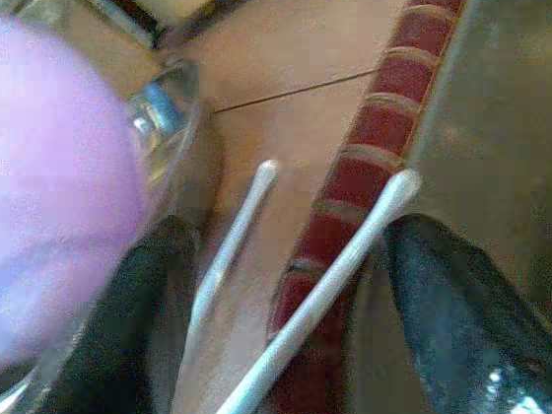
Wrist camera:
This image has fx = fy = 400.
<question>Estimate the camera's range to the spot at (138, 75). (Unit: metres) Return JSON.</question>
<answer>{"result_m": 0.30}</answer>
<question>Which is the more distant of the spot at (28, 5) and the spot at (302, 80)? Return JSON.</question>
<answer>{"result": "spot at (28, 5)"}</answer>
<question>Do you think the spot at (185, 241) or the spot at (142, 306) is closer to the camera? Return JSON.</question>
<answer>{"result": "spot at (142, 306)"}</answer>
